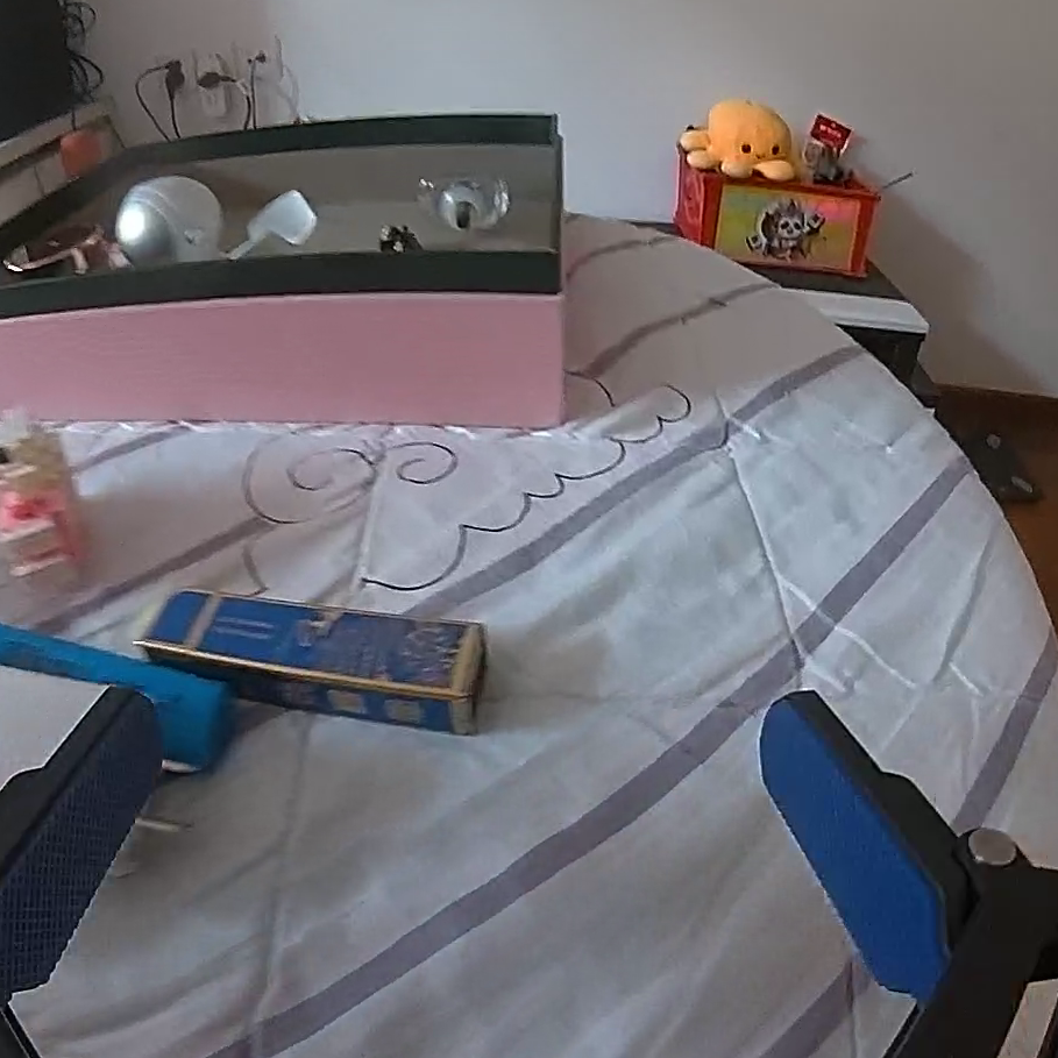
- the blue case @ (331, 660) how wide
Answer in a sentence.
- That'd be about 2.3 centimeters.
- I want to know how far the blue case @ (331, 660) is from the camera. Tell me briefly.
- 14.6 centimeters from the camera.
